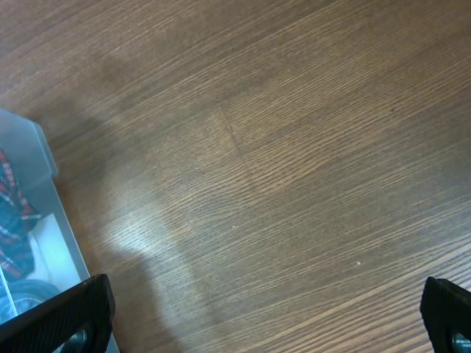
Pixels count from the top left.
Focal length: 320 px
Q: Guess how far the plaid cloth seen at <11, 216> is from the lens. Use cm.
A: 27.4 cm
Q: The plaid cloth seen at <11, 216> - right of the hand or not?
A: no
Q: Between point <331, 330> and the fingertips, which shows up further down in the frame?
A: point <331, 330>
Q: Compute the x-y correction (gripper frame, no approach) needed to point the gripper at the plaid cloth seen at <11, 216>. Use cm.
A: 22.9 cm to the left / 7.6 cm down
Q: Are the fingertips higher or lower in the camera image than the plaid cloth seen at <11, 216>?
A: lower
